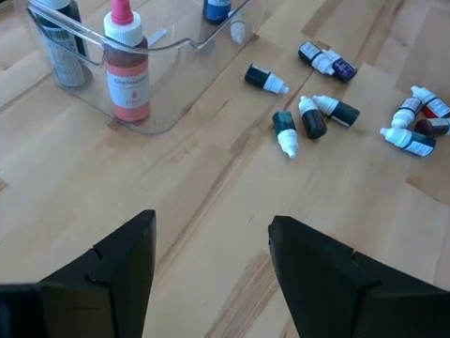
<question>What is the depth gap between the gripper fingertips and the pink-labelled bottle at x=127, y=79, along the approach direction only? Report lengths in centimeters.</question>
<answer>about 15.6 cm</answer>
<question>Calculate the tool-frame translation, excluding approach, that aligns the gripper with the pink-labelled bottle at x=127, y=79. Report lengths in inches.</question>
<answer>left by 2.3 in, up by 1.7 in</answer>
